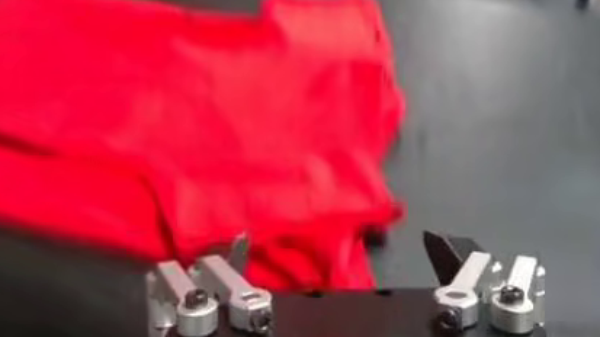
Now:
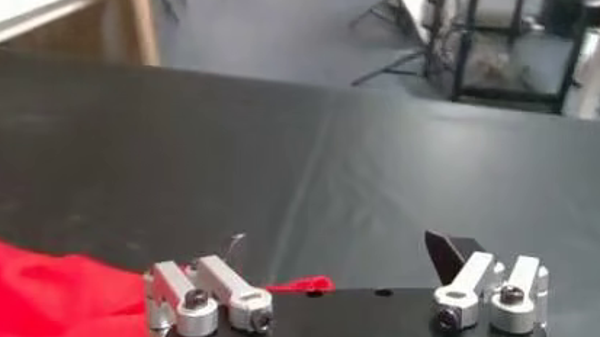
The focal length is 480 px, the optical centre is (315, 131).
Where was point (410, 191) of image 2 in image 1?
[432, 55]
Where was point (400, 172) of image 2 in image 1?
[424, 43]
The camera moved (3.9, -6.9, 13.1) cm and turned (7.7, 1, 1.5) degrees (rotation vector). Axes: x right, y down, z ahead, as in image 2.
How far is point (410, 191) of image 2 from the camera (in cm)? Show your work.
Match in image 1: (432, 55)
Lens distortion: small
With the camera's turn undone = (432, 55) rotated by (-7.7, -1, -1.5) degrees = (421, 117)
Disparity in y = 117 − 191 = -74 px
Pixels from centre = 117 − 131 = -14 px
Depth = (focal length × move down − pixels from centre × move ahead) / disparity = (480 × (-6.9) − (-14) × 13.1) / (-74) = (-3312 − (-183.4)) / (-74) = -3128.6 / (-74) = 42.3 cm
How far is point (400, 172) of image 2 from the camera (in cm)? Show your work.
Match in image 1: (424, 43)
Lens distortion: small
With the camera's turn undone = (424, 43) rotated by (-7.7, -1, -1.5) degrees = (412, 106)
Disparity in y = 106 − 172 = -66 px
Pixels from centre = 106 − 131 = -25 px
Depth = (focal length × move down − pixels from centre × move ahead) / disparity = (480 × (-6.9) − (-25) × 13.1) / (-66) = (-3312 − (-327.5)) / (-66) = -2984.5 / (-66) = 45.2 cm
